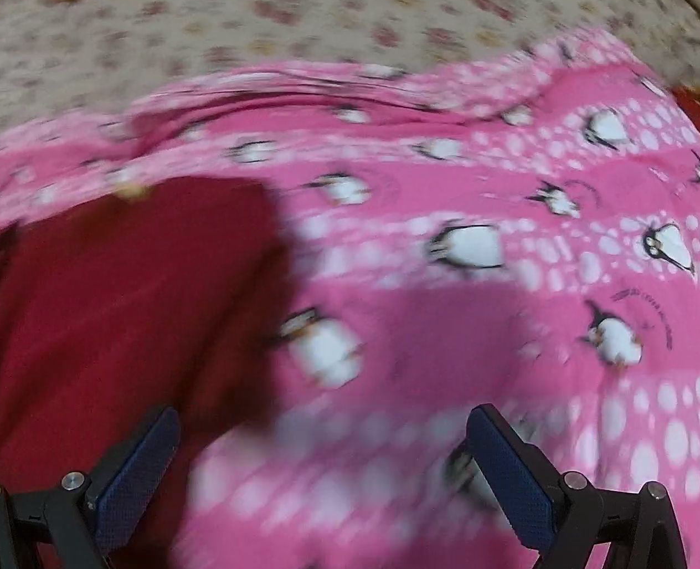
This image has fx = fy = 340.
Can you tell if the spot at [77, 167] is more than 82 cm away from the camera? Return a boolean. false
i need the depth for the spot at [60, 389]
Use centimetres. Estimated at 16.2 cm.
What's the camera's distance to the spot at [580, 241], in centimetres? 20.7 cm from the camera.
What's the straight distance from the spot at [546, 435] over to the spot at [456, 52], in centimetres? Around 37.2 cm, point to point.
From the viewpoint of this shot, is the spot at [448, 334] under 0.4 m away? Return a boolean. true
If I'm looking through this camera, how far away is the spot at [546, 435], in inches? Looks like 5.4 in.
